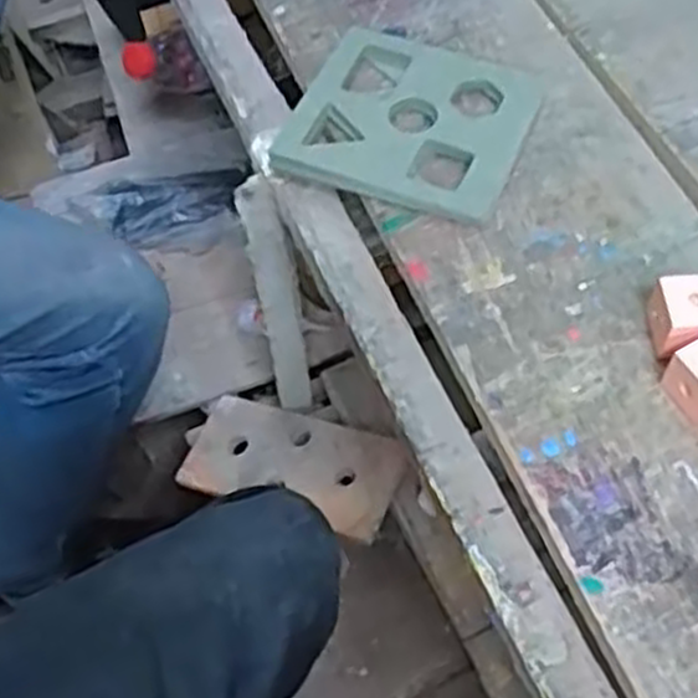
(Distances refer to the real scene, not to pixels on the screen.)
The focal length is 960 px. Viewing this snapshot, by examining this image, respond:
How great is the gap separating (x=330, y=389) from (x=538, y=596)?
0.430 metres

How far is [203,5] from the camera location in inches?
27.66

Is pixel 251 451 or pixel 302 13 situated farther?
pixel 251 451

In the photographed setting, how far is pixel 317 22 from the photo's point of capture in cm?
65.8

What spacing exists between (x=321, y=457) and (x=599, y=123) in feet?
1.207

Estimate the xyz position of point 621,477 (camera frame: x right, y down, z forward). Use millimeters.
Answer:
(133, 62, 464)

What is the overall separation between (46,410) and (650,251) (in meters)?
0.461

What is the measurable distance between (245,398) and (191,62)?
1.122 ft

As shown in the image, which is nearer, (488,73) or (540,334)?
(540,334)

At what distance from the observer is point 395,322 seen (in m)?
0.551

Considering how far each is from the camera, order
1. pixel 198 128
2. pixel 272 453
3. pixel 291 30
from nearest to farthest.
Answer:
pixel 291 30 < pixel 272 453 < pixel 198 128

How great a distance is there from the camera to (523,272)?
0.534 metres

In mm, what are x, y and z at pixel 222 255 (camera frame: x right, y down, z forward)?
(-125, -94, 957)

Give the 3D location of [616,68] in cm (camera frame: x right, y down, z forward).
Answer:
(17.4, -18.2, 61.4)

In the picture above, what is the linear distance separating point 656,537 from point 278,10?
0.432 metres

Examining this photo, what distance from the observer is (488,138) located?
0.579m

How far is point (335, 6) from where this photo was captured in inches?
26.15

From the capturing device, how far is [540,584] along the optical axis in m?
0.464

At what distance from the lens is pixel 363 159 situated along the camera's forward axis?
57.1 cm

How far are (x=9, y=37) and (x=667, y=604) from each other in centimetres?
114.3

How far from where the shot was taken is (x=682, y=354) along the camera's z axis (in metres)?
0.467

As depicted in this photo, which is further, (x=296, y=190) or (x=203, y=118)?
(x=203, y=118)

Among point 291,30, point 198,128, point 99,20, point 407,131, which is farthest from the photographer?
point 99,20
